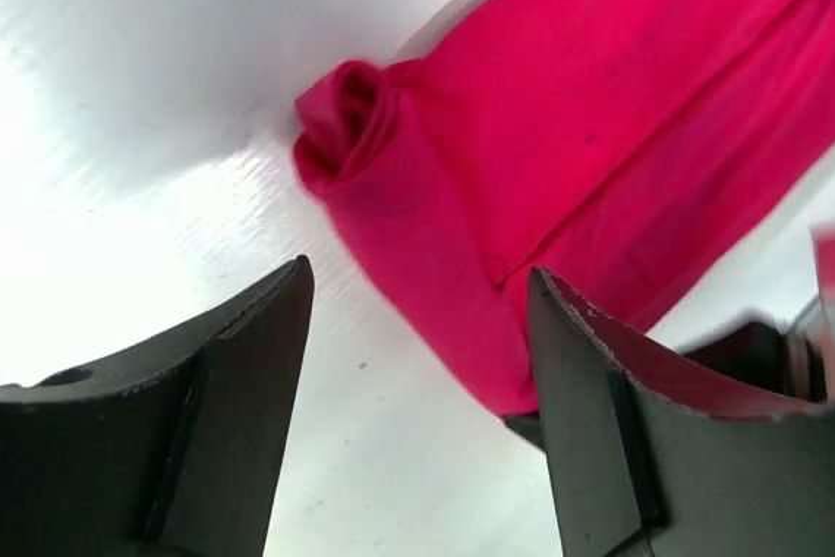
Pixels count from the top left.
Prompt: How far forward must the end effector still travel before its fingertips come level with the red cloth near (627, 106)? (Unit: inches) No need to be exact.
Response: 4

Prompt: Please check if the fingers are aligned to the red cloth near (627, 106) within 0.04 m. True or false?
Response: false

